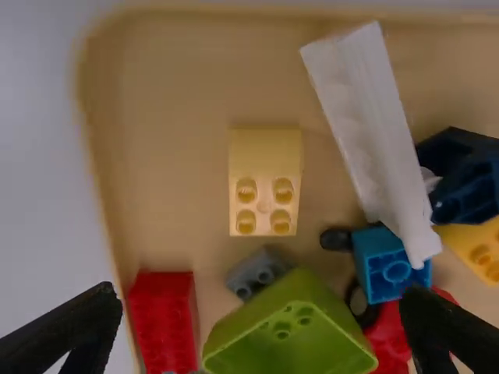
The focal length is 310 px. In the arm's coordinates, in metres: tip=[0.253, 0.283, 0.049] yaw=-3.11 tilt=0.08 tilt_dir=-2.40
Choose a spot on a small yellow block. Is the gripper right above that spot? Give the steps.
Small yellow block: pixel (266, 156)
Going straight down, the gripper lands at: (250, 223)
Gap right in the picture ~ 0.007 m
Gap up in the picture ~ 0.030 m
Picture right, in the arm's axes = (cos(yaw), sin(yaw)) = (cos(-3.11), sin(-3.11)) = (-1.000, -0.032)
Picture up, in the arm's axes = (-sin(yaw), cos(yaw)) = (0.032, -1.000)
Move = gap right * picture right + gap up * picture up = 0.007 * (-1.000, -0.032) + 0.030 * (0.032, -1.000) = (-0.006, -0.030) m
Target = tip + move = (0.253, 0.283) + (-0.006, -0.030) = (0.247, 0.253) m
Length of the move = sqrt((-0.006)**2 + (-0.030)**2) = 0.031 m
Lined up (within 0.02 m)? 0.031 >= 0.02, so no
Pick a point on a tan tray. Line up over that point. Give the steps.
Tan tray: pixel (170, 75)
Going straight down, the gripper lands at: (250, 223)
Gap right in the picture ~ -0.033 m
Gap up in the picture ~ 0.064 m
Picture right, in the arm's axes = (cos(yaw), sin(yaw)) = (cos(-3.11), sin(-3.11)) = (-1.000, -0.032)
Picture up, in the arm's axes = (-sin(yaw), cos(yaw)) = (0.032, -1.000)
Move = gap right * picture right + gap up * picture up = -0.033 * (-1.000, -0.032) + 0.064 * (0.032, -1.000) = (0.035, -0.063) m
Target = tip + move = (0.253, 0.283) + (0.035, -0.063) = (0.288, 0.220) m
Length of the move = sqrt(0.035**2 + (-0.063)**2) = 0.072 m
Lined up before the move (within 0.02 m)? 0.072 >= 0.02, so no
